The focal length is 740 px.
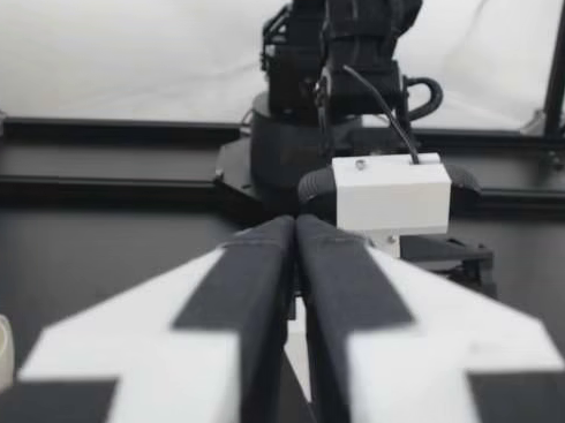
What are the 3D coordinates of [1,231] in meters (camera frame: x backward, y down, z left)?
(-0.694, 0.018, 0.262)

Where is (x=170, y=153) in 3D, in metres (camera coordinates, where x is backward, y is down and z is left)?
(-0.802, -0.063, 0.122)

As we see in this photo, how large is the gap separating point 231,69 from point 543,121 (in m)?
0.389

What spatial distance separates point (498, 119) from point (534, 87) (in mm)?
59

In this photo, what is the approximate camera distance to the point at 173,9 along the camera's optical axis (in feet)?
2.859

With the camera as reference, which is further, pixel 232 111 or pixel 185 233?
pixel 232 111

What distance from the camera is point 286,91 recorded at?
68.5cm

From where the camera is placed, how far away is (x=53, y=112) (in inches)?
35.75

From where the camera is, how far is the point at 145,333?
0.226 feet

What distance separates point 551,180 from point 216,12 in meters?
0.433

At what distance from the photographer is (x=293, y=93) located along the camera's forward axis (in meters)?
0.684

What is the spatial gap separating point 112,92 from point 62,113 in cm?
6.6

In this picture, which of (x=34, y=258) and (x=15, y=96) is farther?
(x=15, y=96)

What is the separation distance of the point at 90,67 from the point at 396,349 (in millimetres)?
880

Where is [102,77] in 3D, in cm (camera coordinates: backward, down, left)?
(-89.8, -16.3, 21.9)

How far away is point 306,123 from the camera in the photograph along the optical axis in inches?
27.21

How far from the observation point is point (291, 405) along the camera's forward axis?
506 millimetres

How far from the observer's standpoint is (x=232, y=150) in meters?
0.791

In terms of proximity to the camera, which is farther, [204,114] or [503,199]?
[204,114]

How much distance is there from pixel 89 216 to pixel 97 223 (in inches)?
0.66

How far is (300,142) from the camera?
691 mm
